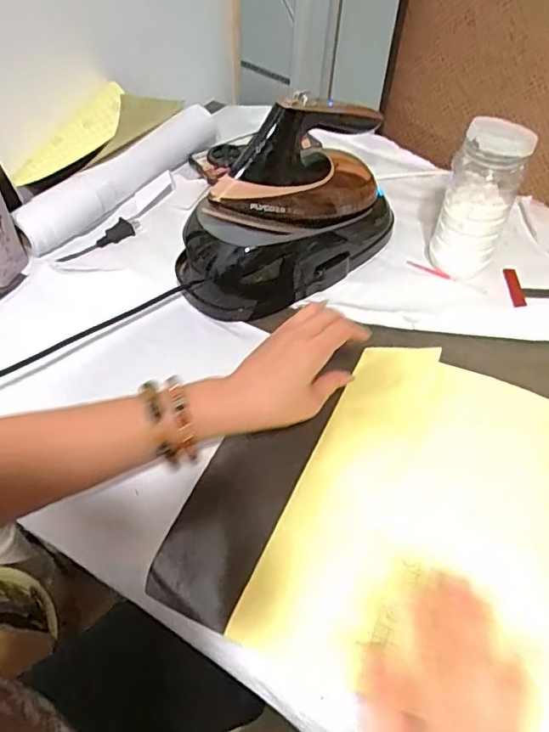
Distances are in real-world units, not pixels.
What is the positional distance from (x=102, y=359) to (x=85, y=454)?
22.6cm

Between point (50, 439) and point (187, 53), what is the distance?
2.180 ft

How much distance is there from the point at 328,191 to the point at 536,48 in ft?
1.167

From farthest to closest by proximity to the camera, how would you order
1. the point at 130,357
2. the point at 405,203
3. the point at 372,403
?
the point at 405,203 > the point at 130,357 > the point at 372,403

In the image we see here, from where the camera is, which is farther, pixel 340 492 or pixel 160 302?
pixel 160 302

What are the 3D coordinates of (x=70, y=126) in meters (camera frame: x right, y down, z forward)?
(-0.278, -0.327, 0.754)

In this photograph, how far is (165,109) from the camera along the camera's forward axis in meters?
0.807

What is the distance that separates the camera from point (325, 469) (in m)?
0.513

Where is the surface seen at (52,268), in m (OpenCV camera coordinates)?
(-0.285, -0.125, 0.707)

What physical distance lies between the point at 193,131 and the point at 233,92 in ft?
0.792

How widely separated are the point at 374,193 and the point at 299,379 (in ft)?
1.088

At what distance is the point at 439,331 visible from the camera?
63.7cm

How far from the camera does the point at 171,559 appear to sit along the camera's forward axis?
0.479m

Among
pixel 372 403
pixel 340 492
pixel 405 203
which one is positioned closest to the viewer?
pixel 340 492

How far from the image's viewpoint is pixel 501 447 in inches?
20.82

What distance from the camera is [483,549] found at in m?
0.455

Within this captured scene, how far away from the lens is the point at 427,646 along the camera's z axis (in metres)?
0.338

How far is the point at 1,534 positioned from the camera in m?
0.943

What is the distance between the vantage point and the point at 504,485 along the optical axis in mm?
503

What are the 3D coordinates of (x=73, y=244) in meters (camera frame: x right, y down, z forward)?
(-0.274, -0.166, 0.751)

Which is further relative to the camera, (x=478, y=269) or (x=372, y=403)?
(x=478, y=269)

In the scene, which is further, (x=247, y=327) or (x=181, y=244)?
(x=181, y=244)

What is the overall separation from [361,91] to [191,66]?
0.273 metres
